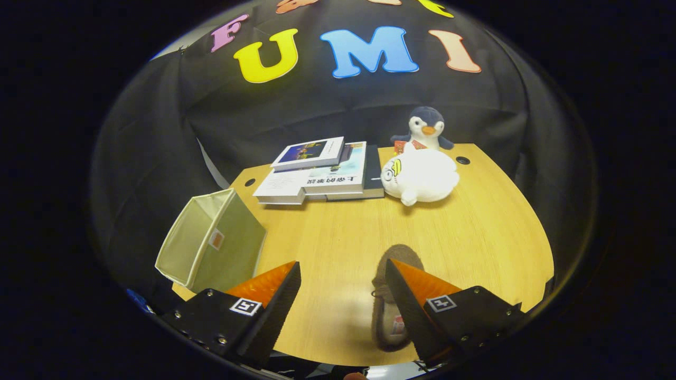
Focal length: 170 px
Give me the depth of the spot at pixel <210, 236>.

~24.4 cm

Compute the depth of the spot at pixel <362, 80> in camera coordinates.

~53.2 cm

Distance, the spot at pixel <362, 165> to the spot at pixel <210, 236>?

~41.5 cm

Camera-to-spot at pixel <362, 165> range?

~46.9 cm

Check the photo: how much farther is the spot at pixel <361, 67> than the spot at pixel <316, 254>?

~12.4 cm

Give me the depth of the spot at pixel <235, 129>.

~72.1 cm

What's the distance between the spot at pixel <361, 67> and the spot at pixel <362, 80>?

~7.0 cm

